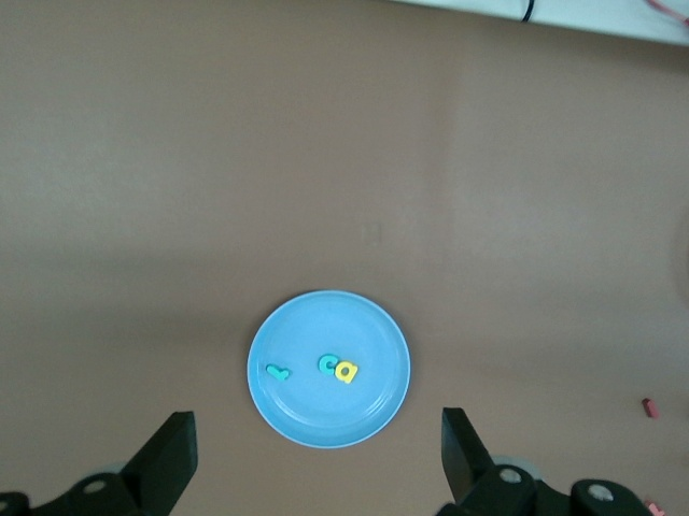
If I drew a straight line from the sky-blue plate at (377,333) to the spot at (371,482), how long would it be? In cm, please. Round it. Just about 20 cm.
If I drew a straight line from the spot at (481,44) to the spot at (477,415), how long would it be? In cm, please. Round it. Just about 47 cm.
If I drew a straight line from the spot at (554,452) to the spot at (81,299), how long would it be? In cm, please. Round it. Just about 64 cm.
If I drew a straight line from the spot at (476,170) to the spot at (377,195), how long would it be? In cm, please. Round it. Just about 13 cm.
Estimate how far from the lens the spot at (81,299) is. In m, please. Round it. Close to 0.50 m.
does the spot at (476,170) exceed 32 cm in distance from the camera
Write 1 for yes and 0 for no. 1
